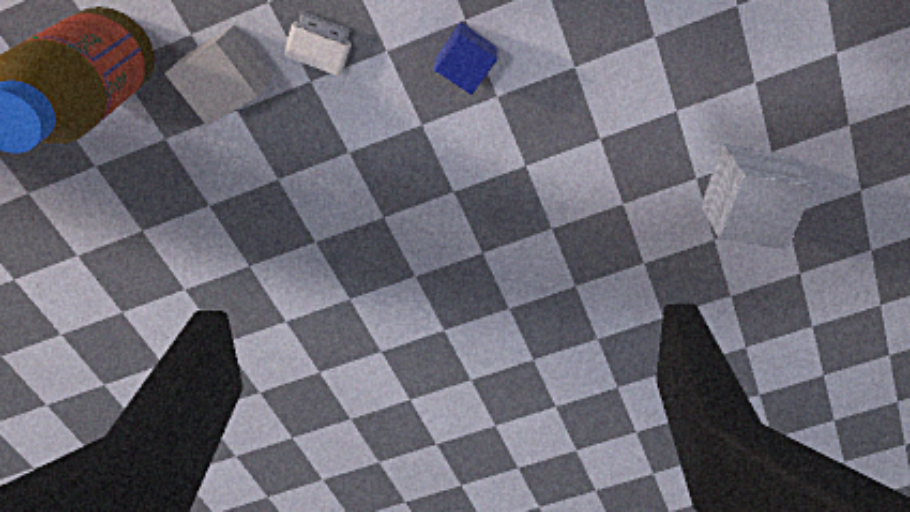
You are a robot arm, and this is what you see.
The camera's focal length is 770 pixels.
Question: Is pixel (401,174) less than 20 centimeters from where the fingers end? Return a boolean.
Answer: false

Question: For this frame, decide whether the end effector is aligned with the plug at (317,43) to within 4 centimeters. Return a boolean.
Answer: false

Question: does the block at (219,76) fall within 14 centimeters of gripper tips
Return a boolean.
Answer: false

Question: Looking at the image, how far left or right of the fingertips is the bottle at (63,80)? Reply in plain English.
Answer: 19.6 centimeters left, approximately.

Question: Check the distance from my fingertips to the block at (465,58). Reply in plain English.
Answer: The gap is 33.5 centimeters.

